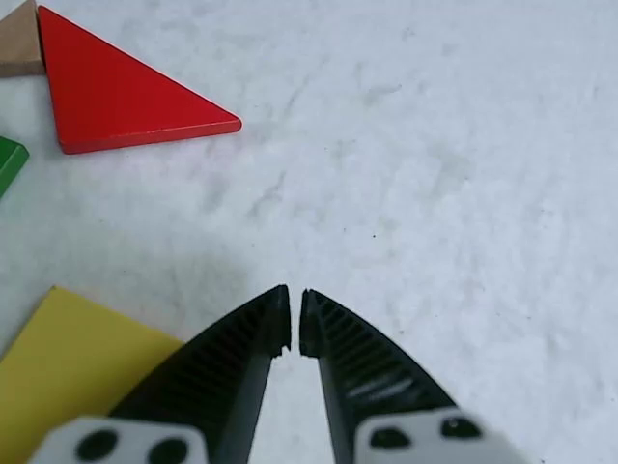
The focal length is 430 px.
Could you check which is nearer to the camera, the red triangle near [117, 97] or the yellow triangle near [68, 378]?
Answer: The yellow triangle
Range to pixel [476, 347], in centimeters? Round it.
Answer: 18 cm
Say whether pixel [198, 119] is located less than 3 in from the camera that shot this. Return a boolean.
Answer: False
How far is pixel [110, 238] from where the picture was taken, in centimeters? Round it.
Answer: 16 cm
